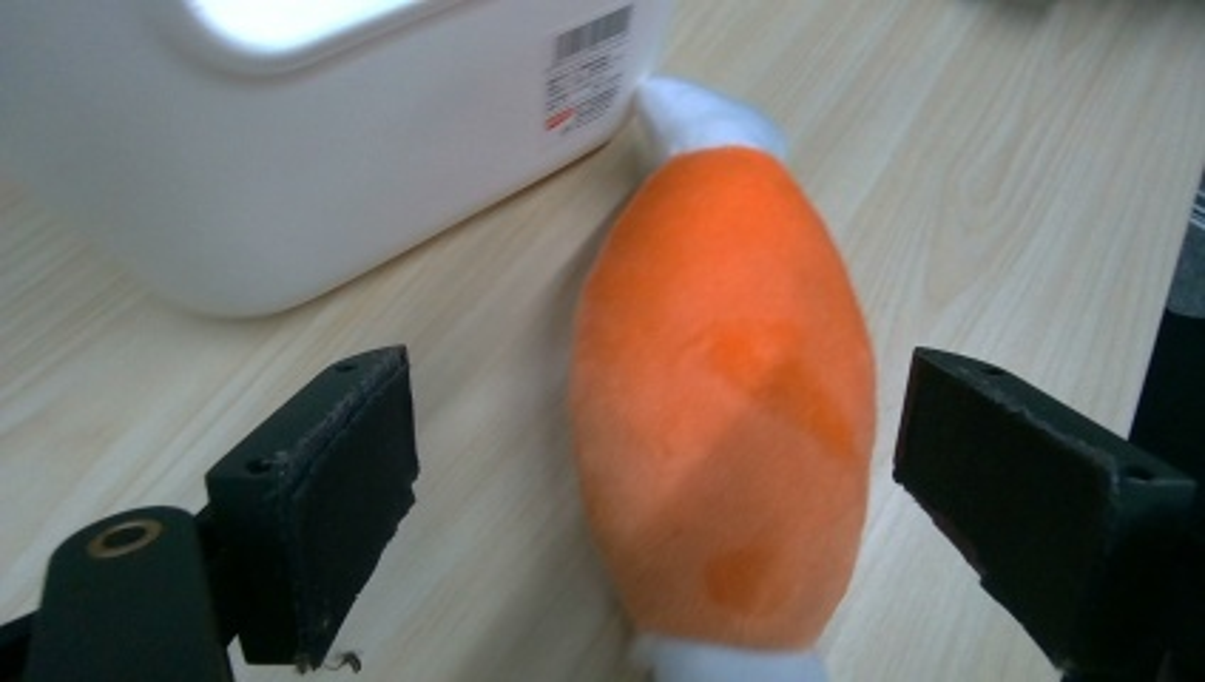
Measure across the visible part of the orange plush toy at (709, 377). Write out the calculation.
Real span ≈ 7.0 cm
Edges: (572, 377), (873, 377)
Span in pixels = 873 - 572 = 301 px
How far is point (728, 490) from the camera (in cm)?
12.6
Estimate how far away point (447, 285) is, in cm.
18.8
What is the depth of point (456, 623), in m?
0.15
